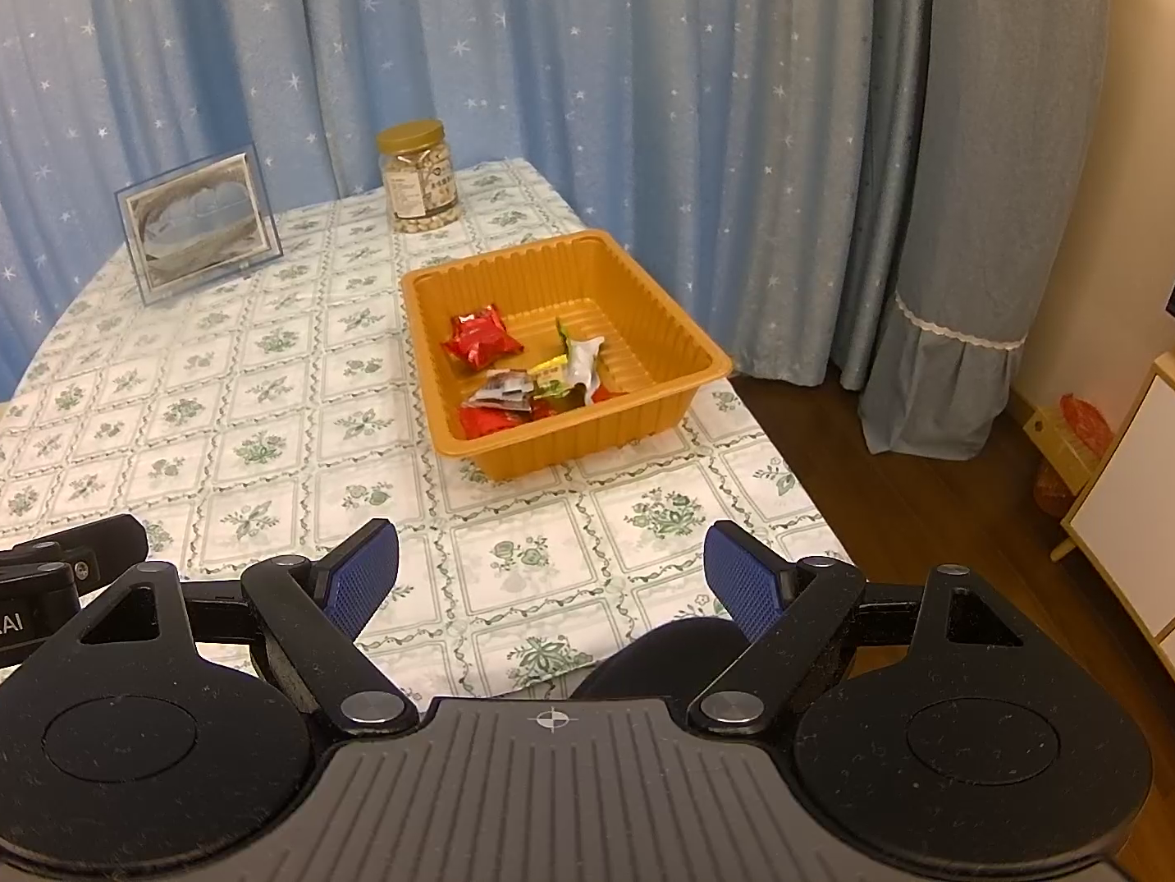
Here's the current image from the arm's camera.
Sliding the gold lid straight sideways out of the frame, which way is the shorter trip, left or right? Left.
Which vertical edge of the picture, right or left, is furthest from the gold lid? Right.
